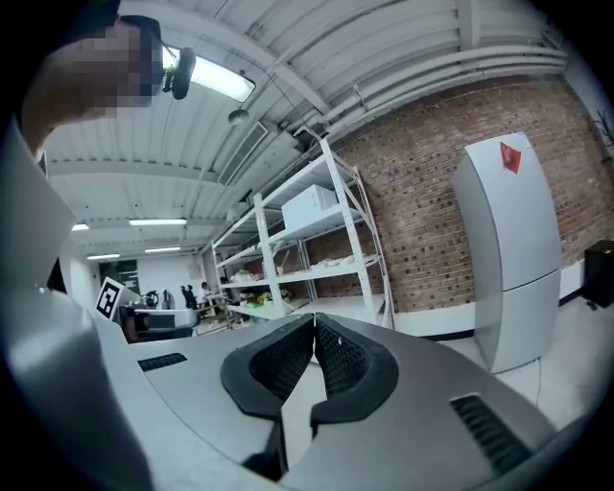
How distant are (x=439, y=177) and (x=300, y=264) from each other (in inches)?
75.23

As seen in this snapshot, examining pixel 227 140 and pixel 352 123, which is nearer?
pixel 352 123

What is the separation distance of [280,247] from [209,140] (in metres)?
1.835

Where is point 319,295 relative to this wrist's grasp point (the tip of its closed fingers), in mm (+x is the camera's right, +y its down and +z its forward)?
(90, 663, 1808)

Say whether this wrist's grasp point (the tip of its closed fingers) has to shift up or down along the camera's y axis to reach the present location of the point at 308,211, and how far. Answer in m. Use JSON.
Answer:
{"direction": "up", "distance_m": 0.315}

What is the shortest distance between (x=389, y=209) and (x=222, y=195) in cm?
315.4

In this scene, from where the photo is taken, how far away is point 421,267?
1190 mm

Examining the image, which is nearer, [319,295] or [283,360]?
[283,360]

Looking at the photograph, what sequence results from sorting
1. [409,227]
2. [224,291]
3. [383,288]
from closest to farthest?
[409,227], [383,288], [224,291]

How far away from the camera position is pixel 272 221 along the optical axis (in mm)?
2146

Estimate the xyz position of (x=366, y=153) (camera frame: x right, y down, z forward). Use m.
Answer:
(0.584, -1.008, 1.426)

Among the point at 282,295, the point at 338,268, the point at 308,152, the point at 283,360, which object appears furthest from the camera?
the point at 282,295

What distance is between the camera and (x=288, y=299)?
2001mm

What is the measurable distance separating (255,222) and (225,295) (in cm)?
256.4

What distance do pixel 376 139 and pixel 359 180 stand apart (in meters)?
0.546

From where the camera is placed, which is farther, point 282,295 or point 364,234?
point 282,295

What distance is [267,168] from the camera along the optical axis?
191.1 cm

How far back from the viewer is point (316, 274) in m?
1.092

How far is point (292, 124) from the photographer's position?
4.756 ft

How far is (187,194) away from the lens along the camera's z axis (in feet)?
7.343

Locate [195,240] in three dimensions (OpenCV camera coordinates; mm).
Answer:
(-4641, -131, 4745)

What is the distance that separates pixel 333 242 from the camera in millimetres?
1750

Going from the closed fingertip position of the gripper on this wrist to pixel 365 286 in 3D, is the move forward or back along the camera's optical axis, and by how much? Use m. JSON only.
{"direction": "forward", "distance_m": 0.766}

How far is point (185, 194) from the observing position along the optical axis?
87.48 inches

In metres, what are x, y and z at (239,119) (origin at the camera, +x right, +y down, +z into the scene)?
(-0.665, -1.109, 0.971)

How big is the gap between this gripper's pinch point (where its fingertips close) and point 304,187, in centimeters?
141.8

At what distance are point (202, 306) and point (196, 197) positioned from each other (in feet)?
9.651
